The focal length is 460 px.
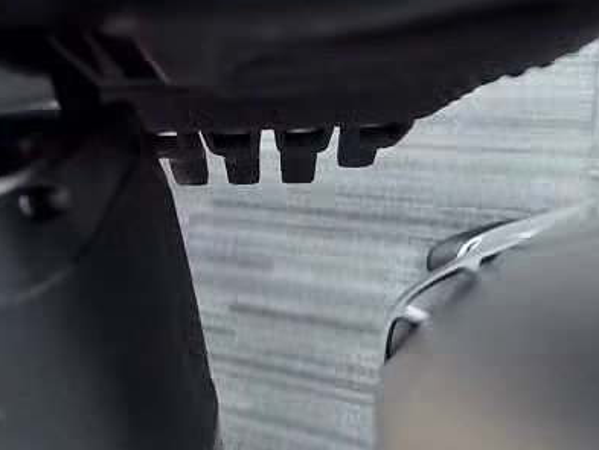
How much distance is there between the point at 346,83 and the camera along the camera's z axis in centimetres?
6.3

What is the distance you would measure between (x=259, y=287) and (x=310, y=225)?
10.0cm

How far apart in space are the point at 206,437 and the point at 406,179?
20.72 inches

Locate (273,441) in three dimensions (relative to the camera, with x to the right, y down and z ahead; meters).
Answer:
(-0.031, 0.262, 0.550)

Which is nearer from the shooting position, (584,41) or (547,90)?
(584,41)

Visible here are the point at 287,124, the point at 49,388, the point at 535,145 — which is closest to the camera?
the point at 49,388

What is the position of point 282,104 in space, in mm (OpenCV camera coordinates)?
(-3, -17, 68)

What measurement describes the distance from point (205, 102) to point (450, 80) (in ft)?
0.110

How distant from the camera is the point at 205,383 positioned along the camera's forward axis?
0.067 metres

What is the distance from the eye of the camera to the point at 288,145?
0.109 meters

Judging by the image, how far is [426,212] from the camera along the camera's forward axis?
55.6 centimetres

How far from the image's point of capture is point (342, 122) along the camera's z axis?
79 millimetres

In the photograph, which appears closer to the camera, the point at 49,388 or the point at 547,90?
the point at 49,388

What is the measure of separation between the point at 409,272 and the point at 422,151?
14.3 centimetres

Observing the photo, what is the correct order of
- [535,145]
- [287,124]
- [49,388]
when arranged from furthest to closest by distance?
1. [535,145]
2. [287,124]
3. [49,388]

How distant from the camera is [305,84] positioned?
62 mm

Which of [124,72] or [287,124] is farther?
[287,124]

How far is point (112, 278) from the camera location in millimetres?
50

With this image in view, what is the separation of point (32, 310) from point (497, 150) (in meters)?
0.574

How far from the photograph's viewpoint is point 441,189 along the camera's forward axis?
55.7cm

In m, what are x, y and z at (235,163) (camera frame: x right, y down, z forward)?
(-0.017, -0.016, 0.119)

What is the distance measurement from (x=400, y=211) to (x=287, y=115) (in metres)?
0.504

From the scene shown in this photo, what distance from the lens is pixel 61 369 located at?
0.047m
